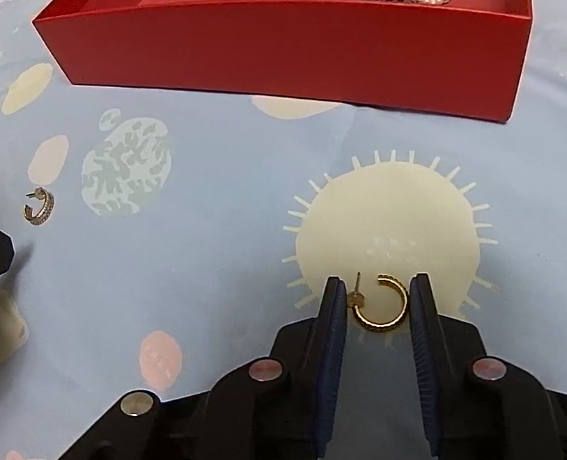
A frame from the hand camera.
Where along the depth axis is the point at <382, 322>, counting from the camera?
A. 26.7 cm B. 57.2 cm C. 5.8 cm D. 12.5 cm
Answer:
D. 12.5 cm
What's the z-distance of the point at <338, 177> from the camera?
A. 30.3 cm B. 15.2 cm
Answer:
B. 15.2 cm
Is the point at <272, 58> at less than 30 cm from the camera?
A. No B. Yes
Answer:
B. Yes
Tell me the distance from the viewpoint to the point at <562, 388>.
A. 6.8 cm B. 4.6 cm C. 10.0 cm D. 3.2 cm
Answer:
C. 10.0 cm
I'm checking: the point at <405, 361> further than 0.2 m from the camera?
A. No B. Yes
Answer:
A. No
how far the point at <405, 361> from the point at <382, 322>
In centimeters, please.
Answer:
1.4 cm
